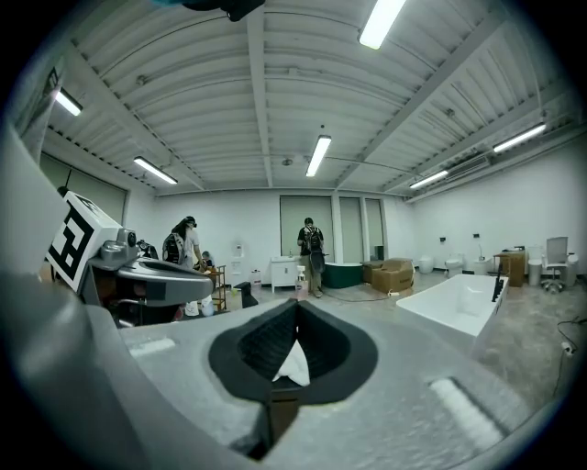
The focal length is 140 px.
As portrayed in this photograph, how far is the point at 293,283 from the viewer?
10.567 ft

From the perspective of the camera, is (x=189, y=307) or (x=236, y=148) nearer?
(x=189, y=307)

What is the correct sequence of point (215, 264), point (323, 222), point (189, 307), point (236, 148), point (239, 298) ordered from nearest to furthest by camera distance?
point (189, 307), point (236, 148), point (239, 298), point (215, 264), point (323, 222)

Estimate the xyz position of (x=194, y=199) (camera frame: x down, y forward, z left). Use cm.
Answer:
(-93.9, 354.0, 304.6)

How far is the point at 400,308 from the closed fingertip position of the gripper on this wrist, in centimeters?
134.5

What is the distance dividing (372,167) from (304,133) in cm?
201.9

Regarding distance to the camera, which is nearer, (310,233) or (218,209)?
(310,233)

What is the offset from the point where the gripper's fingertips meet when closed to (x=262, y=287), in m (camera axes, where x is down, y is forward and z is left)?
(1.454, 3.399, 0.920)

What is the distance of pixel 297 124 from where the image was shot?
1.802 meters

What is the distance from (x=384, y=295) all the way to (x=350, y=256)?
1.743 metres

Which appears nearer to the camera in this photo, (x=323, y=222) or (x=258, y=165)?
(x=258, y=165)

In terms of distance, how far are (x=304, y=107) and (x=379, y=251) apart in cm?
459.1

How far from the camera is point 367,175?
3.477 m

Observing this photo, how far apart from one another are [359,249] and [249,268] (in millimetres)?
3311

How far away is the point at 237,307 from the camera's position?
2.252 meters

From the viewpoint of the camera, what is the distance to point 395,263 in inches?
110.36

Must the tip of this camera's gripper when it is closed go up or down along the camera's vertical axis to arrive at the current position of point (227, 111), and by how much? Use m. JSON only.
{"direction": "up", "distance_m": 1.671}

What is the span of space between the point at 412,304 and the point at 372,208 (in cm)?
400.6

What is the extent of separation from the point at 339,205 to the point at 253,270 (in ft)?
10.464

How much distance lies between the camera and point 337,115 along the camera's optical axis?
1612 mm

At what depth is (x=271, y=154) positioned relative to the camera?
7.718 ft

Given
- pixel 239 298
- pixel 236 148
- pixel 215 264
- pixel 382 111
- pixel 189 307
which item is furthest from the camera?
pixel 215 264

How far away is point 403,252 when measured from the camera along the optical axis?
13.874 ft

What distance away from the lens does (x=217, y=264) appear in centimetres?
340.9

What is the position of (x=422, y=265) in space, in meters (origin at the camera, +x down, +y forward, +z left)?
(1.114, 3.543, -4.027)

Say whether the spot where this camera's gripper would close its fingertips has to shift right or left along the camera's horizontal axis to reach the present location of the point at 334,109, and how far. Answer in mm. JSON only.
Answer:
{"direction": "right", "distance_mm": 509}

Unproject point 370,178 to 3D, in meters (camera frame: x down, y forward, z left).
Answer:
(-1.528, 3.634, -2.099)
